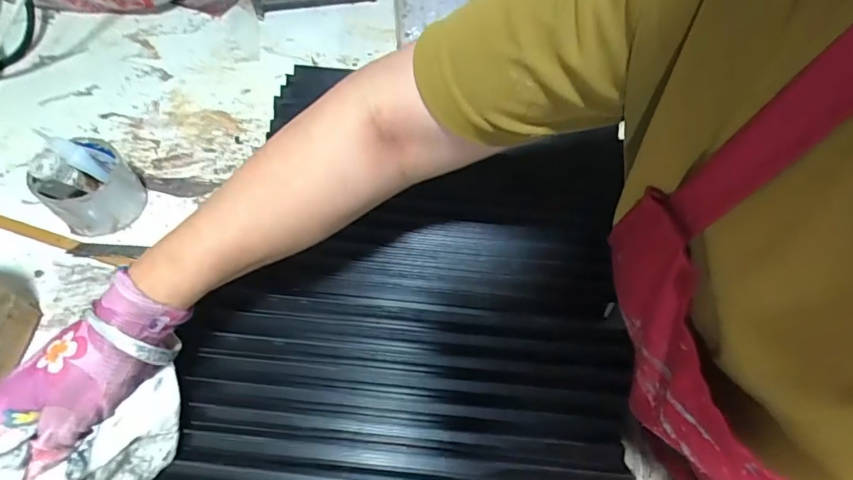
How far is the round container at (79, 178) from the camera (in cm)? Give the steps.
Edge pixels: (28, 187), (146, 187)
Physical size ≈ 11.9 cm
Size in the image = 146 - 28 = 118 px
Focal length ≈ 460 px
Depth = focal length · physical size / size in the image = 460 · 11.9 / 118 = 46.4 cm
